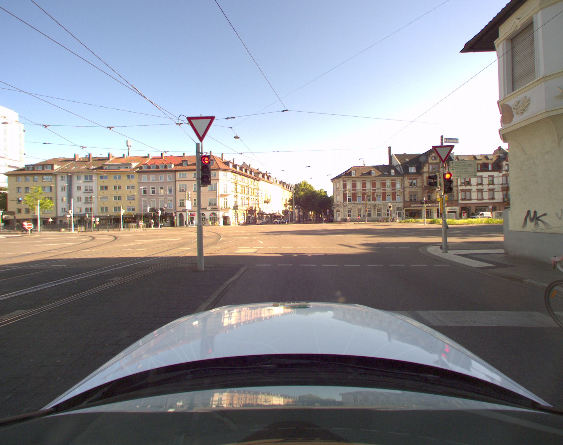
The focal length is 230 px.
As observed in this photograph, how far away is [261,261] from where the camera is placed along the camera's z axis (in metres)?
7.78

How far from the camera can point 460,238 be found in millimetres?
13731

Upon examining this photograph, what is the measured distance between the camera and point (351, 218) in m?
56.7

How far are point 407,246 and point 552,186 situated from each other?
18.2 feet

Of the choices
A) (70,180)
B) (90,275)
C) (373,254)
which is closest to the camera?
(90,275)

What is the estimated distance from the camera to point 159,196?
59.1m

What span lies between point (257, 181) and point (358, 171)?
1283 inches

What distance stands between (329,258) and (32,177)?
280ft

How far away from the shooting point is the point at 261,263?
7348 mm

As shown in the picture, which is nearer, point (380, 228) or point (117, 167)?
point (380, 228)

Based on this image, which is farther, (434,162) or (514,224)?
(434,162)

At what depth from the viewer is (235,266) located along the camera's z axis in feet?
22.3

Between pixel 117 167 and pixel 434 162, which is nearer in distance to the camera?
pixel 434 162

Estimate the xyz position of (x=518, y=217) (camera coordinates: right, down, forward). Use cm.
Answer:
(759, -17, 703)

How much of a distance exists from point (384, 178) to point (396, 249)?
172 ft

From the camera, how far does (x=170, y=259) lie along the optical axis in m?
8.25

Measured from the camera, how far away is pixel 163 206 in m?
59.2

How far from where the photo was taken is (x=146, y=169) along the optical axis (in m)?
59.0

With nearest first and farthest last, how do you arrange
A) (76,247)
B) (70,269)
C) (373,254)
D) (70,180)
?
(70,269), (373,254), (76,247), (70,180)

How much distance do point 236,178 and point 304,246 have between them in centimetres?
5491

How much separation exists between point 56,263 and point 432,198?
66.1 metres

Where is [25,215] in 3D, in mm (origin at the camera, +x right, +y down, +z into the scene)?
(-66211, -1775, 60847)

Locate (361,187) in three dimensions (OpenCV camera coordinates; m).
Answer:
(20.42, -8.72, 56.59)
